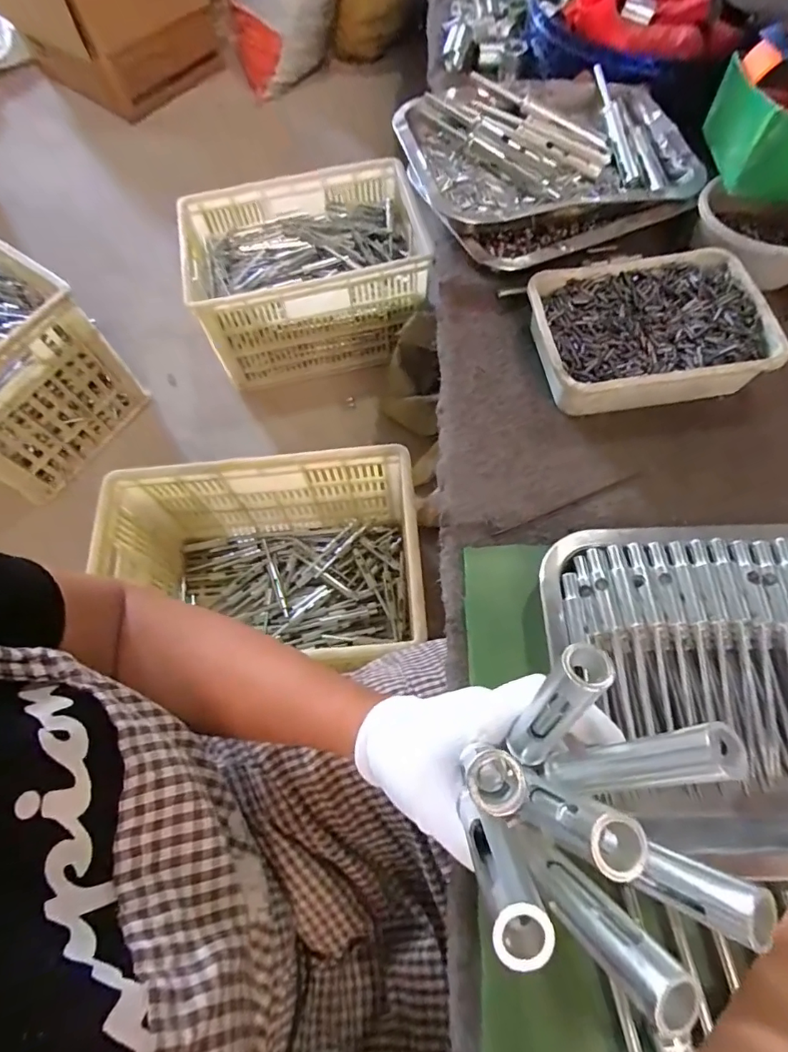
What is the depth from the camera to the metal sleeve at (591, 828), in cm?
18.6
